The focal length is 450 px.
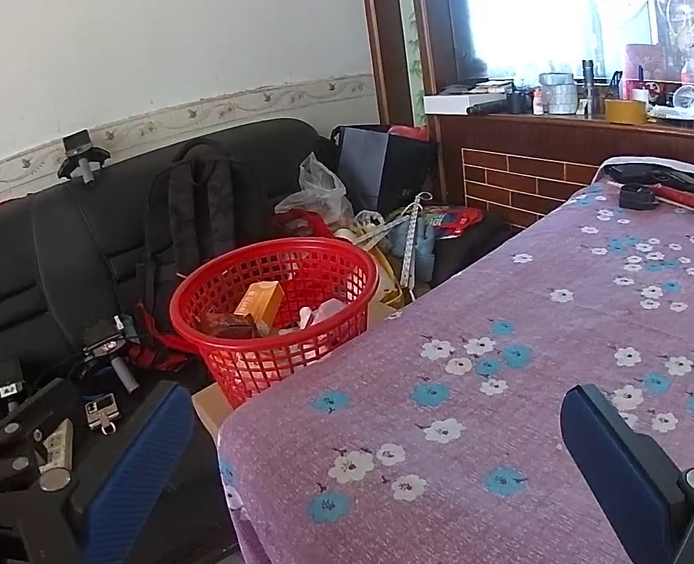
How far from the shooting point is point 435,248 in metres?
1.139

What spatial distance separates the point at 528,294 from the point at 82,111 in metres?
1.375

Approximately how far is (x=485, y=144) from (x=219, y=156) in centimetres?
75.6

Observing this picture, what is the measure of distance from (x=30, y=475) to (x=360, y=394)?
0.749 ft

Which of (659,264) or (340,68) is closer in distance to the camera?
(659,264)

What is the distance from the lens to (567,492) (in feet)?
0.672

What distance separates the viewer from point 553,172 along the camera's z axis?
1.056 m

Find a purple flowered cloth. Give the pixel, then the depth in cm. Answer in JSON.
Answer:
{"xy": [655, 394], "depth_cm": 25.1}

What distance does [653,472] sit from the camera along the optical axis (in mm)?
65

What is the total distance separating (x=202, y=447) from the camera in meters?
0.761

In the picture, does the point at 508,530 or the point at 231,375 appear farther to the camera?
the point at 231,375

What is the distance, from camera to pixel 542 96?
104.3cm

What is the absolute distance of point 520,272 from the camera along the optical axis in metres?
0.443

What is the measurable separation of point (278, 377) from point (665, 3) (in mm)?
1223

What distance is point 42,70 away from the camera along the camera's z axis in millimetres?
1031

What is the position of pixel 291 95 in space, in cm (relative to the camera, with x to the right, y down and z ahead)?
(-21.9, -70.7, 158.4)

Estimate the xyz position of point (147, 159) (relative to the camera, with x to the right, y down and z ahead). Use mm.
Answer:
(-591, -349, 1180)

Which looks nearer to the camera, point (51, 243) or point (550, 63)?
point (51, 243)
